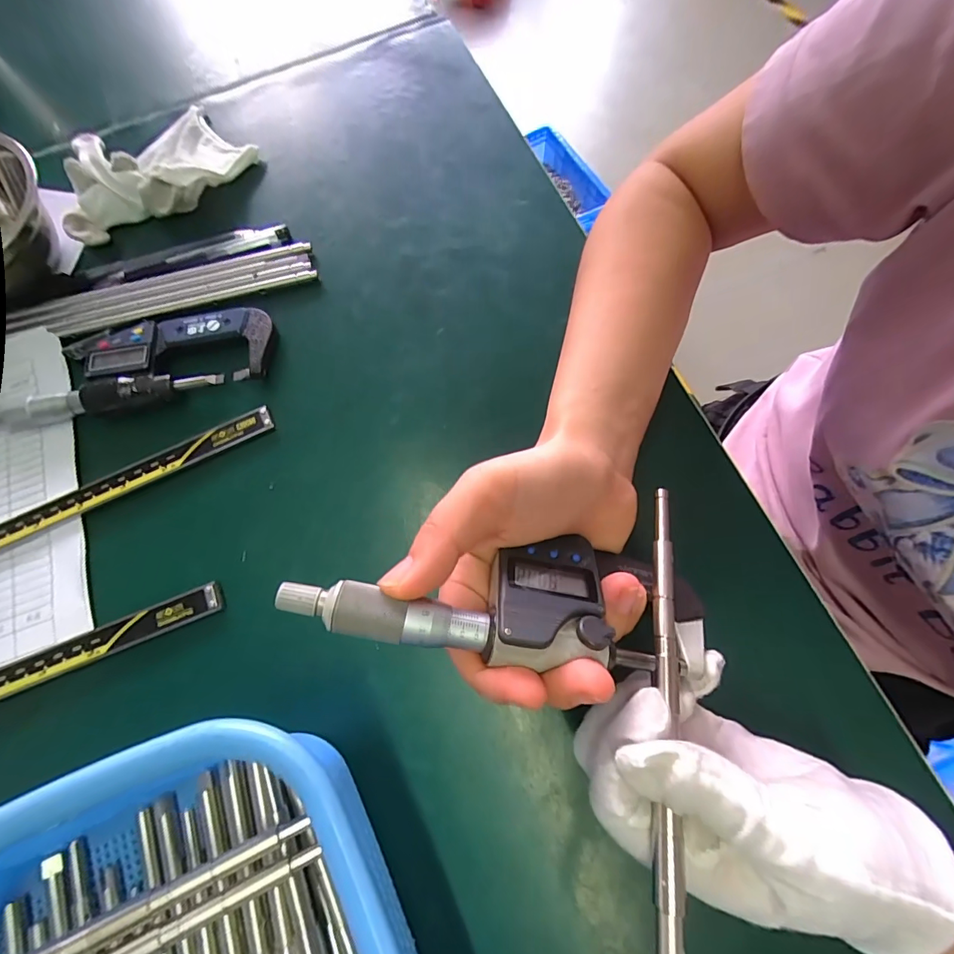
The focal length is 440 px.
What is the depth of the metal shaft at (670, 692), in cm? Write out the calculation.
Edge pixels: (659, 487), (670, 953)
Physical size ≈ 16.2 cm
Size in pixels = √((670 - 659)² + (953 - 487)²) = 466 px
Depth = focal length × physical size / size in pixels = 440 × 16.2 / 466 = 15.3 cm
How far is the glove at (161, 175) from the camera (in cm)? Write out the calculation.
Edge pixels: (63, 222), (258, 148)
Physical size ≈ 15.3 cm
Size in pixels = √((258 - 63)² + (222 - 148)²) = 209 px
Depth = focal length × physical size / size in pixels = 440 × 15.3 / 209 = 32.2 cm
